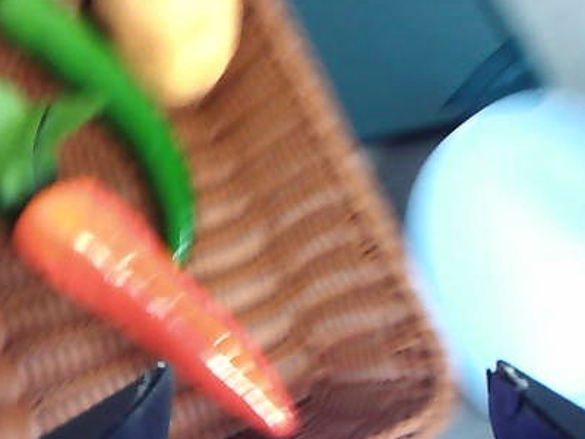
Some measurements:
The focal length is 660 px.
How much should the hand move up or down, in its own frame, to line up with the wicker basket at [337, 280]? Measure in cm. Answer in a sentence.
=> The gripper's vertical error to the wicker basket at [337, 280], expressed in its own frame, is 5.5 cm down.
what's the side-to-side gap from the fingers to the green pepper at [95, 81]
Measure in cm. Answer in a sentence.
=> Taken left-right from the claw, the green pepper at [95, 81] is located 10.5 cm left.
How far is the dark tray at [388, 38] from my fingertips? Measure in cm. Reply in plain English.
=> Straight-line range from the fingertips to the dark tray at [388, 38]: 37.2 cm.
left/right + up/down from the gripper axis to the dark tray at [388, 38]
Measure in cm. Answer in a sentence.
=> The alignment correction needed for the dark tray at [388, 38] in gripper coordinates is 3.6 cm right and 4.8 cm up.
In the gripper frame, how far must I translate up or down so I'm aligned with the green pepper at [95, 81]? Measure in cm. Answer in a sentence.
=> The vertical component of the green pepper at [95, 81]'s offset from the gripper axis, in the wrist image, is 3.8 cm up.
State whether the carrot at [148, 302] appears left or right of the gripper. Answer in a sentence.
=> In this image, the carrot at [148, 302] sits on the gripper's left.
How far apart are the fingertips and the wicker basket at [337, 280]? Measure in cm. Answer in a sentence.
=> The straight-line distance between the gripper tips and the wicker basket at [337, 280] is 19.9 cm.
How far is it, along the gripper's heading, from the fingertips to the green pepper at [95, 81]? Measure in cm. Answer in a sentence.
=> Moving straight along its axis, the tool tip reaches the level of the green pepper at [95, 81] after 19.6 cm.
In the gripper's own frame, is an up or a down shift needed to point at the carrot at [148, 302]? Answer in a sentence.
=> In gripper coordinates, pointing straight at the carrot at [148, 302] requires the gripper to move down.
